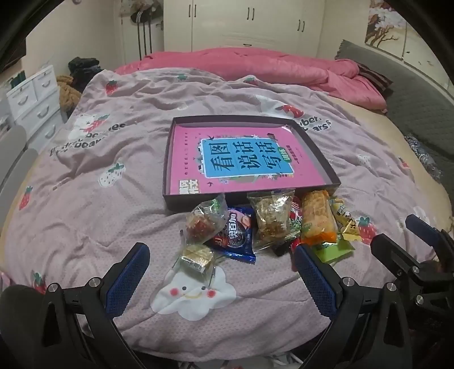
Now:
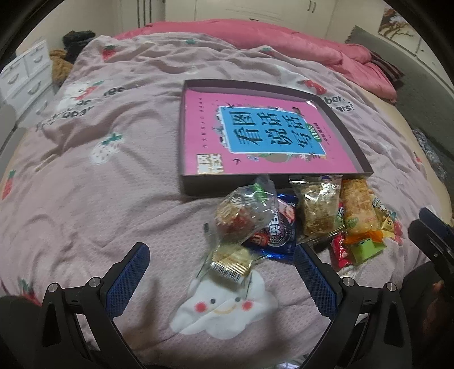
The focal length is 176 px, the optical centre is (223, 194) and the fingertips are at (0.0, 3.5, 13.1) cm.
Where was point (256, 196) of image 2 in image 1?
[213, 208]
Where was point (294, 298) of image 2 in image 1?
[251, 290]
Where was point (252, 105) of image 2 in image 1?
[230, 136]
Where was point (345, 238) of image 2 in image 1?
[300, 241]
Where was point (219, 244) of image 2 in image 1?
[187, 243]
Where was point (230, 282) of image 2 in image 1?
[197, 273]
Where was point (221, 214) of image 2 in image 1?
[188, 221]
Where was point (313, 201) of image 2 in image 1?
[263, 211]
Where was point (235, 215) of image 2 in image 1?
[197, 221]
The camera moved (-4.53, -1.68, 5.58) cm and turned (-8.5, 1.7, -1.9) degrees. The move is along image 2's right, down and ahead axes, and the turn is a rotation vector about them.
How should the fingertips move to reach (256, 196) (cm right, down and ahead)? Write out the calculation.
Same point in image 1: (213, 208)
Lens distortion: small
With the camera's turn undone = (213, 208) rotated by (8.5, -1.7, 1.9) degrees = (208, 181)
Shift in x = 208 - 256 = -48 px
Pixels from centre = 208 - 223 = -15 px
Depth = (focal length * move right - pixels from centre * move ahead) / shift = (176 * (-4.53) - (-15) * 5.58) / (-48) = (-797.28 - (-83.7)) / (-48) = -713.58 / (-48) = 14.9 cm
Right of the camera = (x - centre x) * depth / focal length = (256 - 223) * 14.9 / 176 = 2.8 cm
Down from the camera = (y - centre y) * depth / focal length = (196 - 194) * 14.9 / 176 = 0.2 cm
Offset = (right, down, depth) - fingertips = (2.8, 0.2, 14.9) - (0.0, 3.5, 13.1) = (2.8, -3.3, 1.8) cm
Between the fingers? no
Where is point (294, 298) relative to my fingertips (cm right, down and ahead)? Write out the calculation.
Same point in image 1: (251, 290)
Lens distortion: too large to triangulate
Depth ~ 14.2 cm
Right of the camera ~ 7.1 cm
Down from the camera ~ 10.3 cm
Offset = (right, down, depth) - fingertips = (7.1, 10.3, 14.2) - (0.0, 3.5, 13.1) = (7.1, 6.8, 1.1) cm
Between the fingers? no
